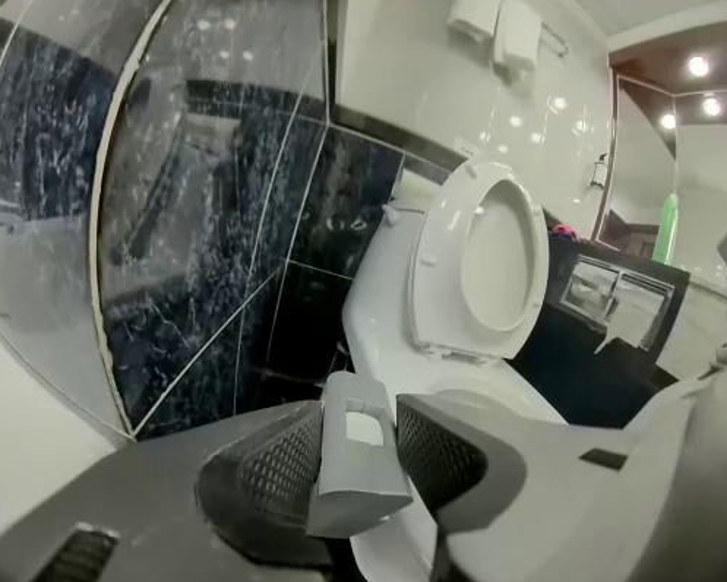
[request] is the grey flat-sided toilet brush handle at (357, 451) closer than 2.3 inches to the camera
Yes or no?
[reply] no
[request] For the log: distance between the spot at pixel (328, 145) and the grey flat-sided toilet brush handle at (357, 451)? A rough figure will do. Use a full sentence.
[reply] The estimated distance from the grey flat-sided toilet brush handle at (357, 451) to the spot at pixel (328, 145) is 26 inches.
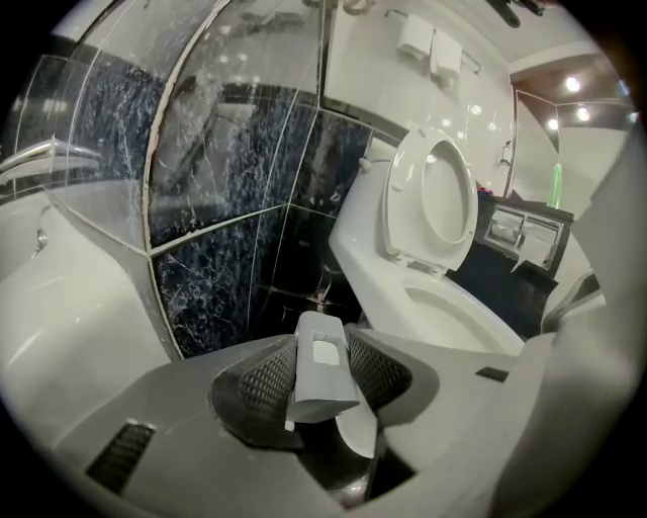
[request] is the dark marbled tiled wall at (236, 264) closer than 6 inches to the camera
Yes or no?
[reply] no
[request] For the log: distance between the white brush handle at (319, 391) and the spot at pixel (457, 252)? A rough figure will do. Use a full sentence.
[reply] The estimated distance from the spot at pixel (457, 252) to the white brush handle at (319, 391) is 20 inches.
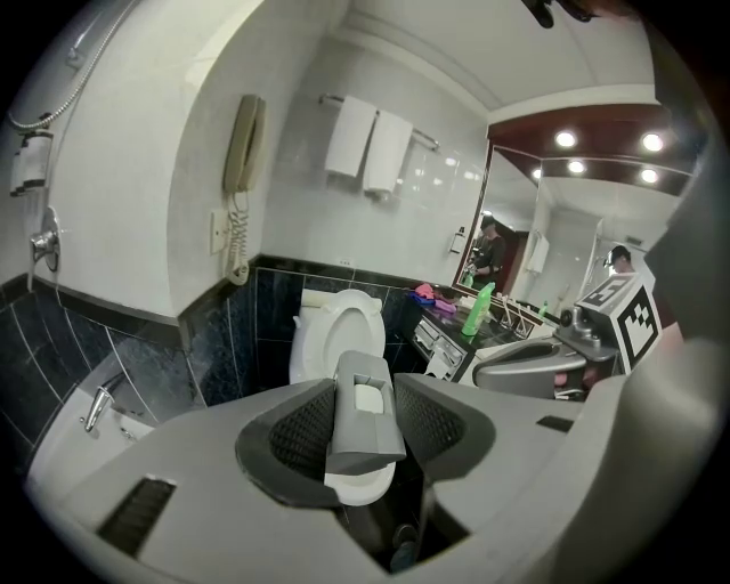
[request] is the spot at pixel (436, 313) closer than 17 inches to the camera
Yes or no?
[reply] no
[request] For the log: distance between the grey block at (365, 428) and the spot at pixel (211, 209)? A rough figure will do. Use a full sentence.
[reply] The estimated distance from the spot at pixel (211, 209) to the grey block at (365, 428) is 16 inches.
